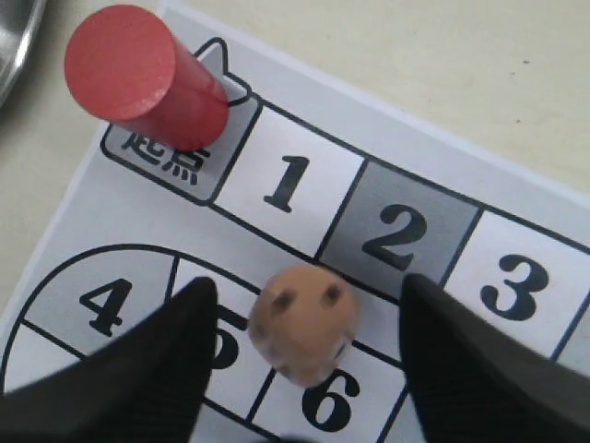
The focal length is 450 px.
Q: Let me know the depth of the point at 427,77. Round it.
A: about 18 centimetres
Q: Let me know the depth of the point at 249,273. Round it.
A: about 18 centimetres
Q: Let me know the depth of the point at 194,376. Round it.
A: about 10 centimetres
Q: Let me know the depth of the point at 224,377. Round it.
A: about 18 centimetres
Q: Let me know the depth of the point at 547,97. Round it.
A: about 17 centimetres
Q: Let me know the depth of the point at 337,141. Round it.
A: about 18 centimetres
